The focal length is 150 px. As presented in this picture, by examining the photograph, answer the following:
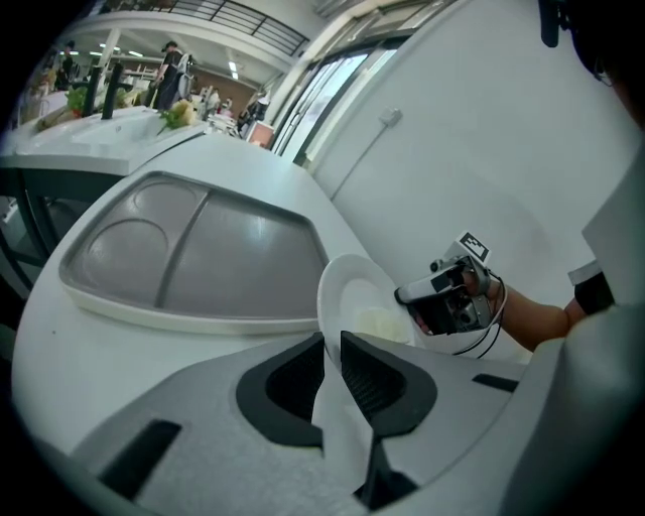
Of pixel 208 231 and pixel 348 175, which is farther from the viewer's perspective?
pixel 348 175

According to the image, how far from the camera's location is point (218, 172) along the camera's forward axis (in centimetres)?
31.5

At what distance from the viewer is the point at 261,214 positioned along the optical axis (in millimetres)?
274

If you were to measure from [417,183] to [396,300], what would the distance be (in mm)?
536

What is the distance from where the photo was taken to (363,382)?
7.9cm

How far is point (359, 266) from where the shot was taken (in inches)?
6.83

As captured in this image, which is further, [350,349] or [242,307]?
[242,307]

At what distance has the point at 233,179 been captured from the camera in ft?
1.098

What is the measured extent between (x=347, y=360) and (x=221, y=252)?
189 millimetres

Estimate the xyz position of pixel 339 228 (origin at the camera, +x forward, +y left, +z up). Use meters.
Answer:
(0.516, -0.041, 0.099)

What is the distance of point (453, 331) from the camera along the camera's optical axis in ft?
0.603

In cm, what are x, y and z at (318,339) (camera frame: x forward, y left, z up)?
(9.5, 0.5, -5.5)

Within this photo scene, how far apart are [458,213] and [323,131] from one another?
5.846ft

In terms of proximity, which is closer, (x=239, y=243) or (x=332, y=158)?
(x=239, y=243)

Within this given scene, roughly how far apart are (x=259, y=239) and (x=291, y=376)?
211 mm

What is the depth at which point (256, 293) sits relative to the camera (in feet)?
0.568

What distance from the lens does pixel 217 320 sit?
0.324ft

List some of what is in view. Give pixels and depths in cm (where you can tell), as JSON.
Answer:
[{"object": "grey tray", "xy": [191, 252], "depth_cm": 14.7}, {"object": "food", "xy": [379, 326]}]
